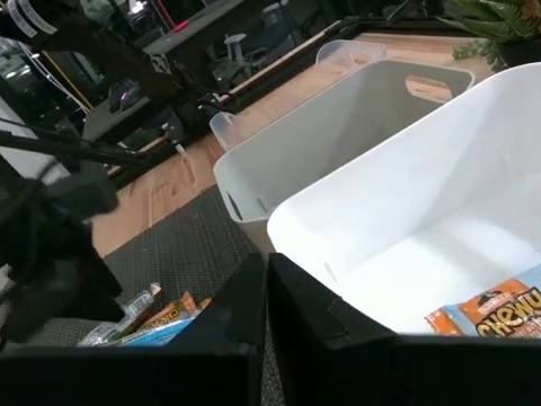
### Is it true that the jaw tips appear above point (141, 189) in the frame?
no

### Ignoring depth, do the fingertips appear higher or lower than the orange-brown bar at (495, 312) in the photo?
higher

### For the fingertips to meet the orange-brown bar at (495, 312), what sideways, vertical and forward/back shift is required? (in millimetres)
134 right / 67 down / 67 forward

